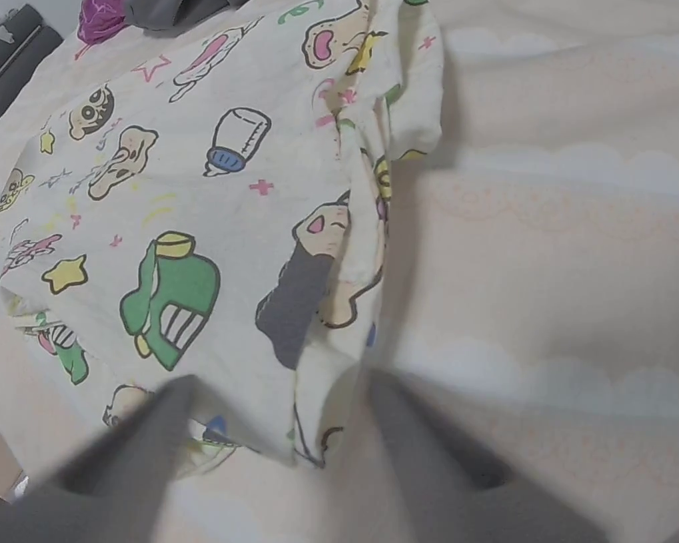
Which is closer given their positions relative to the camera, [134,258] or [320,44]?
[320,44]

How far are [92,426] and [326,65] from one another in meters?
0.193

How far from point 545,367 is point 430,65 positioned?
109 millimetres

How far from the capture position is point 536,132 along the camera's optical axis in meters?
0.123

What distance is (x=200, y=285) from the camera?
135 millimetres

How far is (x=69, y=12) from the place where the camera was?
1285 millimetres

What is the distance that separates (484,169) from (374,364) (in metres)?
0.081

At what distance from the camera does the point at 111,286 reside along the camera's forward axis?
148 millimetres

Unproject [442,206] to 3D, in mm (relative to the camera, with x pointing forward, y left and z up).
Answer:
(125, -38, 23)

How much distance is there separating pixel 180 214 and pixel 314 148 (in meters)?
0.071

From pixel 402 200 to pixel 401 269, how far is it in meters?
0.027

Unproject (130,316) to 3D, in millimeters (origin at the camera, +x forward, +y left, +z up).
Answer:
(139, 92, -24)

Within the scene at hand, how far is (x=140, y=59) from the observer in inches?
10.54

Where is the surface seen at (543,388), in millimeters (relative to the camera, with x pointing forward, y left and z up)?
(96, -60, -35)

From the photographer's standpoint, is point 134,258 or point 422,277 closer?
point 422,277

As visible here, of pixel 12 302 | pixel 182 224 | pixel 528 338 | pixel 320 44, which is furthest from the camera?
pixel 12 302

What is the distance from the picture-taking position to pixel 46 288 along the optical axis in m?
0.150

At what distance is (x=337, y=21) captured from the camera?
12.1cm

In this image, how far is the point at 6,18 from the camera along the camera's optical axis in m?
1.032

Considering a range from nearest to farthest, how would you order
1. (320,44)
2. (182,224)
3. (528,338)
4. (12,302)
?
(528,338) < (320,44) < (182,224) < (12,302)

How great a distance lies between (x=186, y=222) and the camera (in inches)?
5.83

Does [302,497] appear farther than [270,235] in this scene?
No

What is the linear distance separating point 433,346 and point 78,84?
478mm
